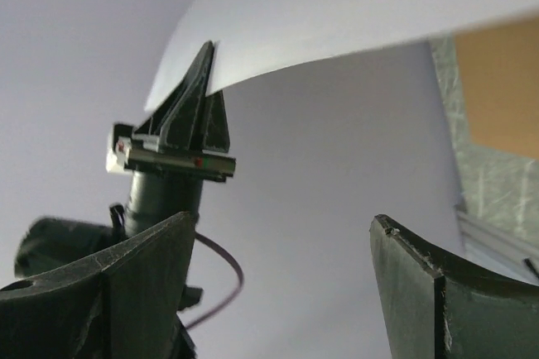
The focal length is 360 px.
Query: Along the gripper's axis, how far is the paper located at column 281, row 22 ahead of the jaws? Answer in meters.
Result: 0.129 meters ahead.
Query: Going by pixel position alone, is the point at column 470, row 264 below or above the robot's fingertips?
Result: In the frame, the point at column 470, row 264 is below the robot's fingertips.
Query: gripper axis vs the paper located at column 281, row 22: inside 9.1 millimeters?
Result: No
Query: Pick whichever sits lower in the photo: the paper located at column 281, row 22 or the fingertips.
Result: In the photo, the fingertips appear lower than the paper located at column 281, row 22.
